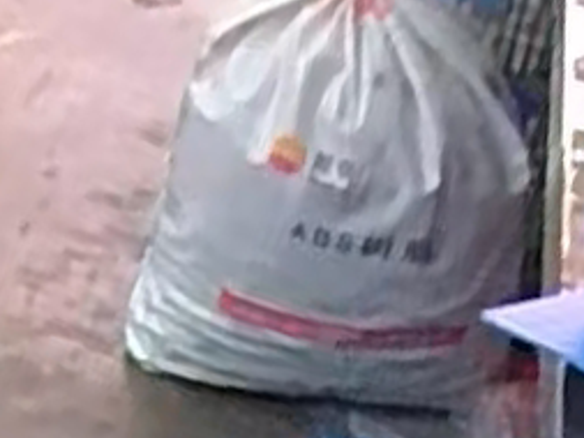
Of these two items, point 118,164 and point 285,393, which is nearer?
point 285,393

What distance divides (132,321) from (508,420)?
0.439 m

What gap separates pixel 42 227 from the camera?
2.098 metres

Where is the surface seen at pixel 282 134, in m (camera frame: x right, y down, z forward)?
(-0.009, -0.083, 1.533)

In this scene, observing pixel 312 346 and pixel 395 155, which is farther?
pixel 312 346

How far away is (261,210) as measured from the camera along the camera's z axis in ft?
5.221

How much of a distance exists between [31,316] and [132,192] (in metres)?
0.333

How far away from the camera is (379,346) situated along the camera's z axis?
1.661 m

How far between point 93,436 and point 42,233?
474mm

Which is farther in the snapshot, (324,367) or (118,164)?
(118,164)

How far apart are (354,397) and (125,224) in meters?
0.524

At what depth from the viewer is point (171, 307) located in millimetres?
1727

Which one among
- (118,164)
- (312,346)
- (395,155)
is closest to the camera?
(395,155)

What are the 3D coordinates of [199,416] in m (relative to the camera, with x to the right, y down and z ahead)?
(-0.105, 0.224, 1.754)

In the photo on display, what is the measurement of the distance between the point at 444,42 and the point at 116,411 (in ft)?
1.777

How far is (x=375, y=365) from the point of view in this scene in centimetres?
167.9

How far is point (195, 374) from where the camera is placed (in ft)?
5.770

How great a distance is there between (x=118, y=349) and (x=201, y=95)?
0.365 metres

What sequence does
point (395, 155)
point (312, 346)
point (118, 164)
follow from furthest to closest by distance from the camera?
point (118, 164) > point (312, 346) > point (395, 155)

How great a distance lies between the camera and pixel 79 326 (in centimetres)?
186.7

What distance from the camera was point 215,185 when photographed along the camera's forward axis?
1.628m

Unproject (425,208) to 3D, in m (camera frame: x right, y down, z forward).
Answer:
(0.132, -0.010, 1.548)

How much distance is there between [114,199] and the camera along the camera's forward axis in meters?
2.178
